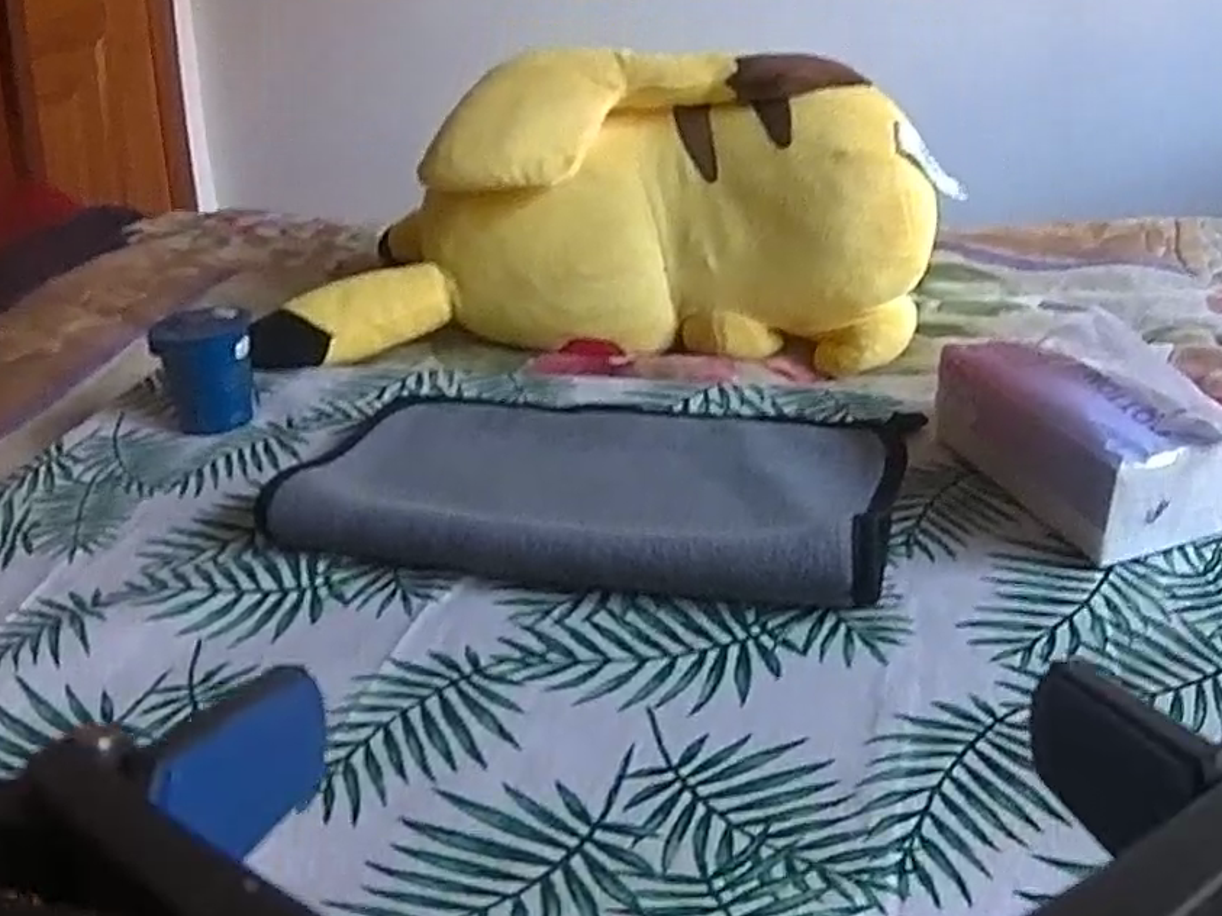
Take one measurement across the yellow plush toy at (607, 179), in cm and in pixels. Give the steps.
Actual size ≈ 21.4 cm
Edges: (605, 341), (610, 51)
Size in the image = √((610 - 605)² + (341 - 51)²) = 290 px
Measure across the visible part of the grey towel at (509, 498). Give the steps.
Actual size ≈ 29.9 cm
Edges: (263, 490), (888, 512)
Size in the image = √((888 - 263)² + (512 - 490)²) = 625 px
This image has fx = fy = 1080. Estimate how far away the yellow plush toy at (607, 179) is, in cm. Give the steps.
Depth = focal length · actual size / size in the image = 1080 · 21.4 / 290 = 79.7 cm
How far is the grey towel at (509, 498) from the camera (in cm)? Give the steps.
Depth = focal length · actual size / size in the image = 1080 · 29.9 / 625 = 51.7 cm
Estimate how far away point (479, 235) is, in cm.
74.9
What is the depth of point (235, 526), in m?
0.514
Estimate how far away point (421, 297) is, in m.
0.753
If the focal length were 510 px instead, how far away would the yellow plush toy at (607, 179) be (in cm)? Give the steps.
Depth = focal length · actual size / size in the image = 510 · 21.4 / 290 = 37.6 cm
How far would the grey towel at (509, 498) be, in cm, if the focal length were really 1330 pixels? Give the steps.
Depth = focal length · actual size / size in the image = 1330 · 29.9 / 625 = 63.6 cm
